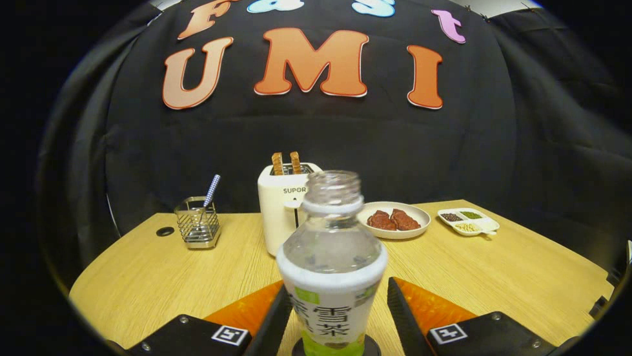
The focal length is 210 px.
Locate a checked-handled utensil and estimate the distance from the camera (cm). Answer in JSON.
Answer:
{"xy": [210, 190], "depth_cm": 42.2}

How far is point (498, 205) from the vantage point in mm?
784

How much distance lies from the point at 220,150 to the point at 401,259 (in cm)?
59.7

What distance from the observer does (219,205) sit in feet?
2.119

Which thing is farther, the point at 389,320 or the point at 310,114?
the point at 310,114

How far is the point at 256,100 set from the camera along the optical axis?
0.590m

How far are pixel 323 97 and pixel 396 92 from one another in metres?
0.253

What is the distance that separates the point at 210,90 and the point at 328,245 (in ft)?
2.286

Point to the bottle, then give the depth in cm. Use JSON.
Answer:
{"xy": [332, 276], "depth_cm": 8.9}

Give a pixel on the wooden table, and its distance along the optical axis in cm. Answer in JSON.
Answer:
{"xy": [504, 276], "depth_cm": 22.1}

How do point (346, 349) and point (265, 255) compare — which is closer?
point (346, 349)

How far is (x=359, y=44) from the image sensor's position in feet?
1.898

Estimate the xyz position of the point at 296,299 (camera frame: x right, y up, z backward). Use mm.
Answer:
(-13, -79, -102)

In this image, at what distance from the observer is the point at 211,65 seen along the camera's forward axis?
1.814ft

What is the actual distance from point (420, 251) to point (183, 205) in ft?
1.640

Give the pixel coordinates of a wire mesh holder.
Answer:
[198, 222]

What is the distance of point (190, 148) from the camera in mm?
605

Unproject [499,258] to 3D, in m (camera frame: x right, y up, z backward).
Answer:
(0.370, -0.181, -0.277)

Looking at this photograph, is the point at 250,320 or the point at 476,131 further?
the point at 476,131

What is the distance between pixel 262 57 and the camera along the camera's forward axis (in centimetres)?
56.4

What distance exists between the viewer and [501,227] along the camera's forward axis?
1.312 ft

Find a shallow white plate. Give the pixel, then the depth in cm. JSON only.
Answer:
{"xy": [416, 211], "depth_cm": 51.6}

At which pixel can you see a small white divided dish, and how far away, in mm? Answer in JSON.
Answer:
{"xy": [485, 223], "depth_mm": 418}
